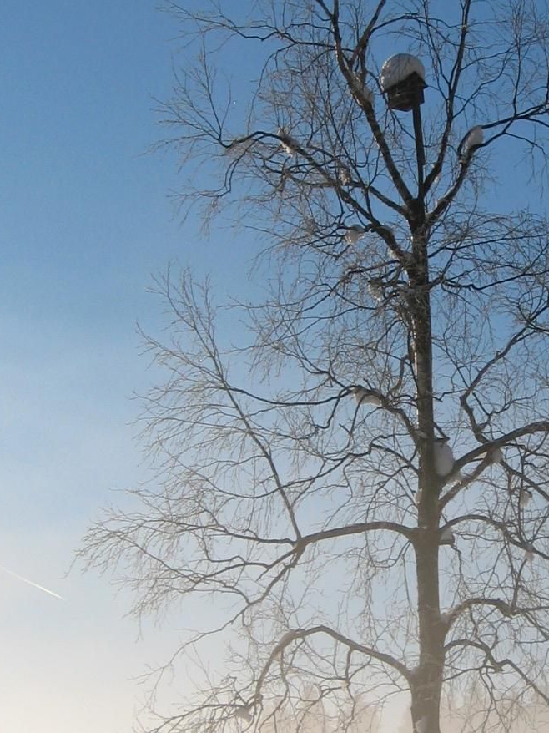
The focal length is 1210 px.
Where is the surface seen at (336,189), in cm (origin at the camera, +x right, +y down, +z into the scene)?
(55, -152, 1050)

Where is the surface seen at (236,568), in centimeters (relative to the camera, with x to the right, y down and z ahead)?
(-30, 168, 1011)

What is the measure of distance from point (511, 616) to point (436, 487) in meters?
1.26

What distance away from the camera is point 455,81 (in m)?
10.7

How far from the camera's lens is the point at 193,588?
1004cm

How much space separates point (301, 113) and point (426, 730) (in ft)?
17.7

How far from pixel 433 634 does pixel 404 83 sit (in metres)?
4.65

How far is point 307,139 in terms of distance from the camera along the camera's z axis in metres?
10.7

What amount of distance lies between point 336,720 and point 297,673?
1.73 feet

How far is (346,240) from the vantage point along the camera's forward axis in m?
10.5

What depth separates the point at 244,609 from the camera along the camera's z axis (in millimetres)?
9982

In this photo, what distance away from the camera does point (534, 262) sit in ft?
31.9

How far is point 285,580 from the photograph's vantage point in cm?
1007

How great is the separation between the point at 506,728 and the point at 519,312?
3.40 metres

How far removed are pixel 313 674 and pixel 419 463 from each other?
195 cm

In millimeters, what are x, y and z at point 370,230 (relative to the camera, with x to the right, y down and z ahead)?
(840, -1174, 10433)

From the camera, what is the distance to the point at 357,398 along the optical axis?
1006cm

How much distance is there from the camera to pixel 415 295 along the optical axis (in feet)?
32.7
